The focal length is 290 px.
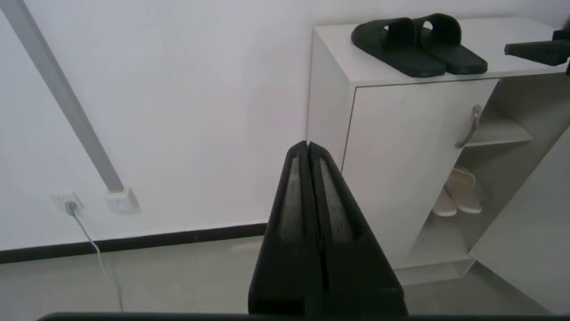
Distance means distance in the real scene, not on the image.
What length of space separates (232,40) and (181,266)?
2.768 feet

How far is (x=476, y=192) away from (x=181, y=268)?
1085 millimetres

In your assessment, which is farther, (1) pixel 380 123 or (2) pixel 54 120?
(2) pixel 54 120

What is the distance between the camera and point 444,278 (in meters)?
1.156

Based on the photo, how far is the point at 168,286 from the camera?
106.3 cm

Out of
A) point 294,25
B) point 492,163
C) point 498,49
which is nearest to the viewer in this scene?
point 498,49

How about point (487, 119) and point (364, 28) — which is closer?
point (364, 28)

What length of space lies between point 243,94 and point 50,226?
2.760ft

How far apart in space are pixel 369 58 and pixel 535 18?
2.157 feet

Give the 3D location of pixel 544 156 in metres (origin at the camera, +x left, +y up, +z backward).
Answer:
(-0.667, 0.016, -0.735)

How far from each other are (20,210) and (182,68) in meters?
0.753

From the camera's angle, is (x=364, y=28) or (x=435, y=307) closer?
(x=364, y=28)

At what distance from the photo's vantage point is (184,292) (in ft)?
3.455

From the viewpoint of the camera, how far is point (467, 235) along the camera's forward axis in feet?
3.424

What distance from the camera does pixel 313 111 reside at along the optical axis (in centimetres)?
79.7

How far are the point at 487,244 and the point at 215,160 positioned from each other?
0.950m

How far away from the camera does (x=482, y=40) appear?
0.632 meters

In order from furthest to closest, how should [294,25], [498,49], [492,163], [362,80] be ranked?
[492,163]
[294,25]
[498,49]
[362,80]

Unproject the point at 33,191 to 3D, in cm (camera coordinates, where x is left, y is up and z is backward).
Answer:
(78.9, -8.9, -89.9)

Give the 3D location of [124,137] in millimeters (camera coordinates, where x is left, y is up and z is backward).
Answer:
(464, 73, -834)

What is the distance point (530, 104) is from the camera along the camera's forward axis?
0.771 m

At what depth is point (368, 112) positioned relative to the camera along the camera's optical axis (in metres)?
0.519

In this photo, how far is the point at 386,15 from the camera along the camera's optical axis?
748mm
